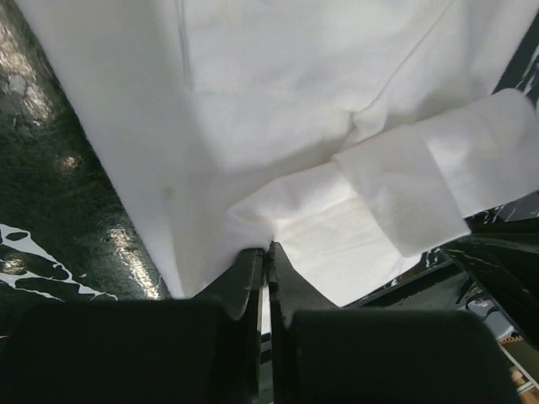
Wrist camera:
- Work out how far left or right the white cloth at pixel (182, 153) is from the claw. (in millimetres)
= 35 left
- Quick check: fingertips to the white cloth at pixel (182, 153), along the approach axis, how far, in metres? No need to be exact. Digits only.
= 0.02
